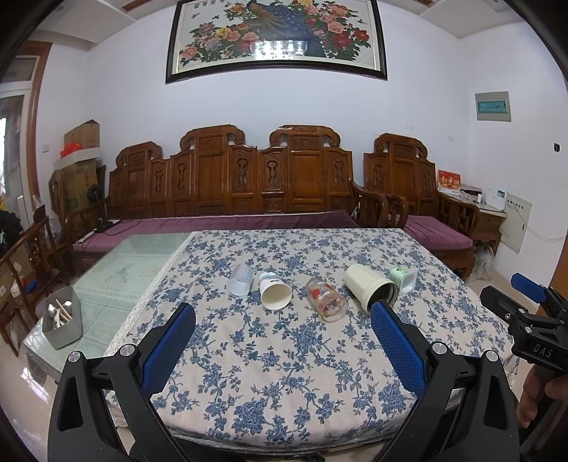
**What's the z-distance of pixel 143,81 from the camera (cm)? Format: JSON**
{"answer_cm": 123.5}

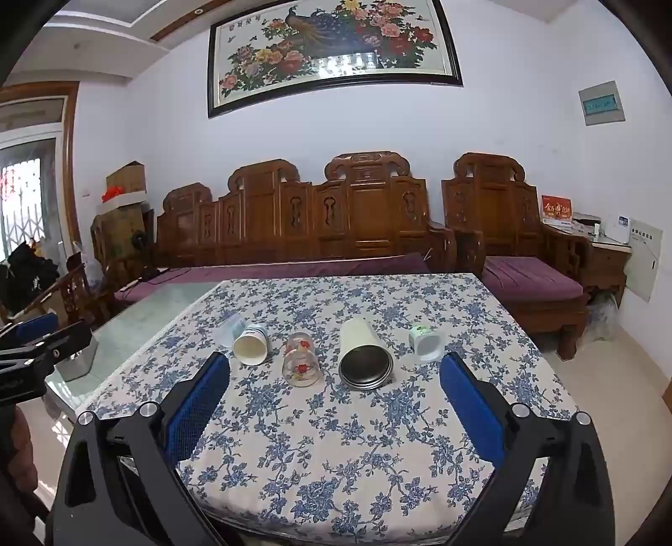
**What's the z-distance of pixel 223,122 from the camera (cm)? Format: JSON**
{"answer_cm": 152.0}

